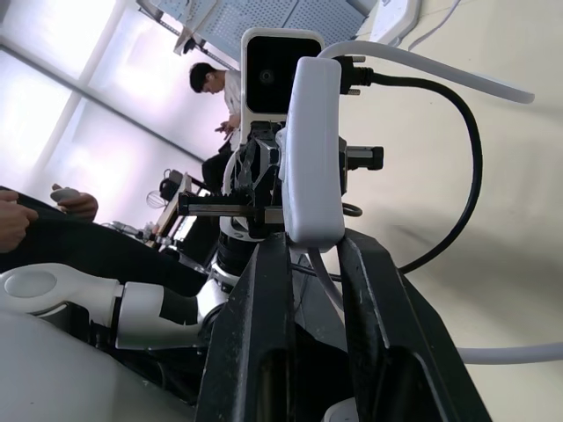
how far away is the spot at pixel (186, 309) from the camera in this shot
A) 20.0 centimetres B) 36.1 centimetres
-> B) 36.1 centimetres
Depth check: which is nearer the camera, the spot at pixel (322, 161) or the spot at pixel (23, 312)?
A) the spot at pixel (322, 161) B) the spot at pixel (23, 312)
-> A) the spot at pixel (322, 161)
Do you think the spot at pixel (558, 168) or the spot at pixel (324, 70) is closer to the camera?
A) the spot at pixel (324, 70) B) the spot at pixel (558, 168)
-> A) the spot at pixel (324, 70)
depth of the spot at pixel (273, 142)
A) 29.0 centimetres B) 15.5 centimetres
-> B) 15.5 centimetres
